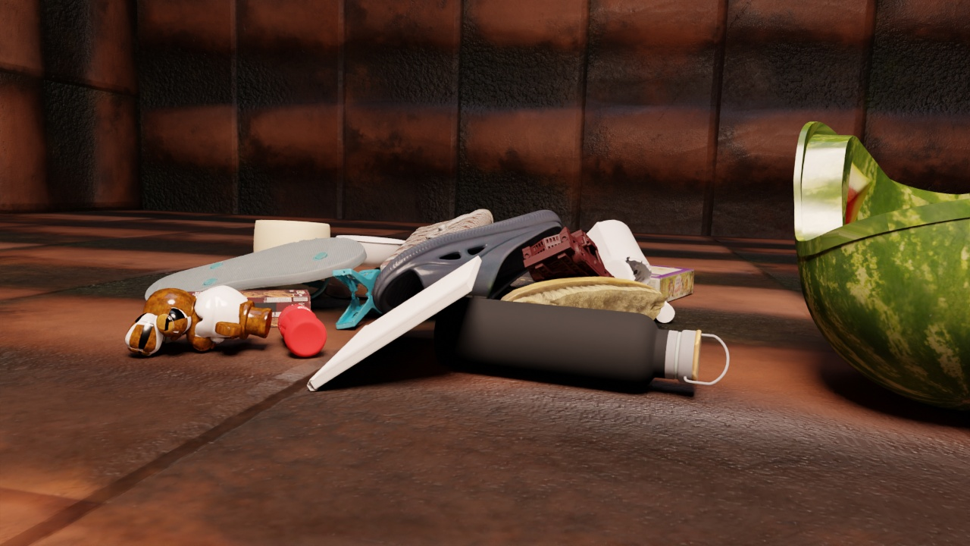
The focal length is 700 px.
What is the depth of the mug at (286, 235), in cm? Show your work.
Edge pixels: (312, 221), (312, 298)
True size across the line of sight ≈ 10.4 cm
Apparent size = 298 − 221 = 77 px
Depth = focal length × true size ÷ apparent size = 700 × 10.4 ÷ 77 = 94.5 cm
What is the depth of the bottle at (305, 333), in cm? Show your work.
Edge pixels: (301, 305), (301, 357)
True size across the line of sight ≈ 5.0 cm
Apparent size = 357 − 305 = 52 px
Depth = focal length × true size ÷ apparent size = 700 × 5.0 ÷ 52 = 67.3 cm
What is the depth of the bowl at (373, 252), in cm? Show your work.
Edge pixels: (336, 237), (404, 243)
True size across the line of sight ≈ 10.2 cm
Apparent size = √((404 − 336)² + (243 − 237)²) = 68 px
Depth = focal length × true size ÷ apparent size = 700 × 10.2 ÷ 68 = 105.0 cm
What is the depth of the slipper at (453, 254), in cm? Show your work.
Edge pixels: (376, 278), (559, 232)
True size across the line of sight ≈ 22.5 cm
Apparent size = √((559 − 376)² + (278 − 232)²) = 189 px
Depth = focal length × true size ÷ apparent size = 700 × 22.5 ÷ 189 = 83.3 cm
